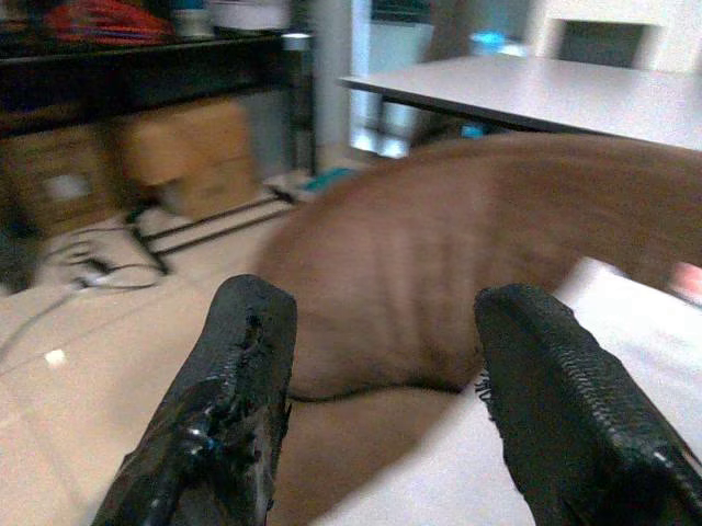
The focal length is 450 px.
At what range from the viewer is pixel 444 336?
23.48 inches

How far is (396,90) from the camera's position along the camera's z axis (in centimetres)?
82.9

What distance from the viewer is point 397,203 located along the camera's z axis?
0.575 meters

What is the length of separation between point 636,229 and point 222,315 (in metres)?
0.535

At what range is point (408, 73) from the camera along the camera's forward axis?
940 mm

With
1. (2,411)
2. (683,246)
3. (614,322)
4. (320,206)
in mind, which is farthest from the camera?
(2,411)

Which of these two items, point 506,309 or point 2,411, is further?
point 2,411

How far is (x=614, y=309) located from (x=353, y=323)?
1.045 ft

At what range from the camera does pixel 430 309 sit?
0.584 metres

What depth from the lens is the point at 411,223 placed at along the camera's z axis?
0.572m

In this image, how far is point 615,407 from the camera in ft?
0.199

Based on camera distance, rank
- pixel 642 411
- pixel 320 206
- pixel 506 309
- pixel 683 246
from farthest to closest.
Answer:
pixel 320 206 → pixel 683 246 → pixel 506 309 → pixel 642 411

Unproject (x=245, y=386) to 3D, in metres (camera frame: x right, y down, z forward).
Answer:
(-0.015, 0.018, 0.063)

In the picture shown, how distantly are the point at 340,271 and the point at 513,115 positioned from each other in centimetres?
37.7

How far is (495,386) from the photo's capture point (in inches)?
3.61

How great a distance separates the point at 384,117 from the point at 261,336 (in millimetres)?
912

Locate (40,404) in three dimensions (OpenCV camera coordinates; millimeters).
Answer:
(-752, 350, 1064)

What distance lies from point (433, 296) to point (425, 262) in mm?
47

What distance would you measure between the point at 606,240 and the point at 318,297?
0.343 metres

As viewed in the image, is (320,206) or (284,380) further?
(320,206)

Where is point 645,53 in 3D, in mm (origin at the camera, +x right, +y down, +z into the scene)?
(690, -487, 1039)

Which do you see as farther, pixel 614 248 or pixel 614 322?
pixel 614 248

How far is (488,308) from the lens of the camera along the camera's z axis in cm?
9.8
